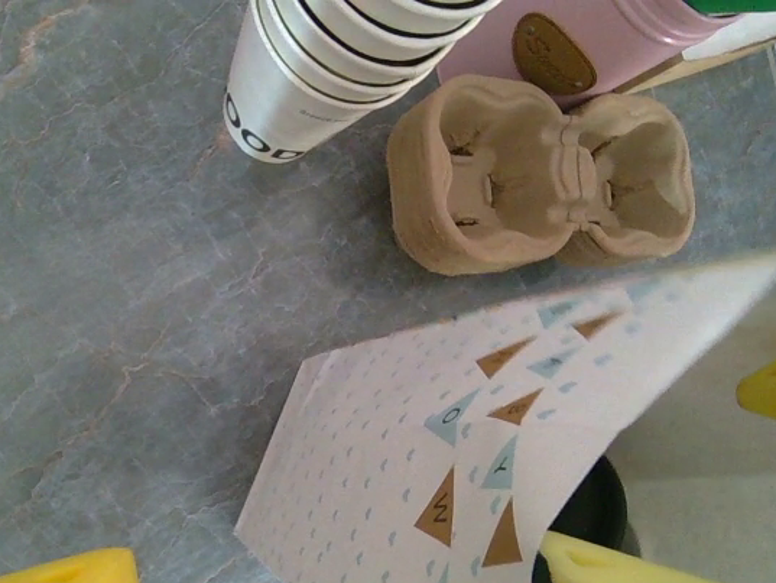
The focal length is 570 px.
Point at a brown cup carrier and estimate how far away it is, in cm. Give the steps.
Position in the image: (506, 181)
Endpoints: (534, 87), (546, 258)
Apparent size = √((546 − 534)² + (258 − 87)²) = 171 px
Actual size ≈ 10.1 cm
Distance = focal length × actual size / apparent size = 570 × 10.1 / 171 = 33.7 cm
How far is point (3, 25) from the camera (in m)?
0.301
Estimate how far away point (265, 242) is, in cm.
35.0
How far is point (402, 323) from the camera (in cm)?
38.5
